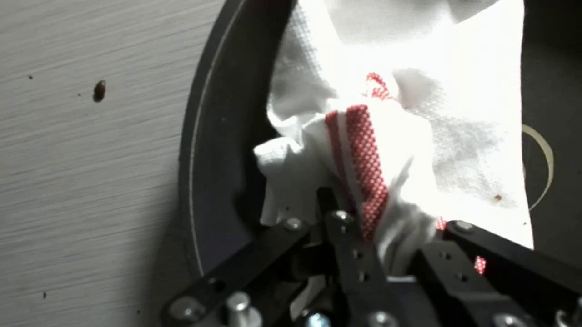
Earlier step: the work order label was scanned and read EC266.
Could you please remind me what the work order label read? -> EC266
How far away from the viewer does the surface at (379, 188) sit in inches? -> Approximately 4.8 inches.
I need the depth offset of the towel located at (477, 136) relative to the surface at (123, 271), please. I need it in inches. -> Approximately -3.1 inches.
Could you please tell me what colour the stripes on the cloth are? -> The stripes are red.
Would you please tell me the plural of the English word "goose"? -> Geese
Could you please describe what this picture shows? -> A dark gripper is holding a bunched white cloth with red stripes over a round black pan or dish on a grey surface.
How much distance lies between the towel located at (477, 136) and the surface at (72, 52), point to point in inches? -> Approximately 9.0 inches.
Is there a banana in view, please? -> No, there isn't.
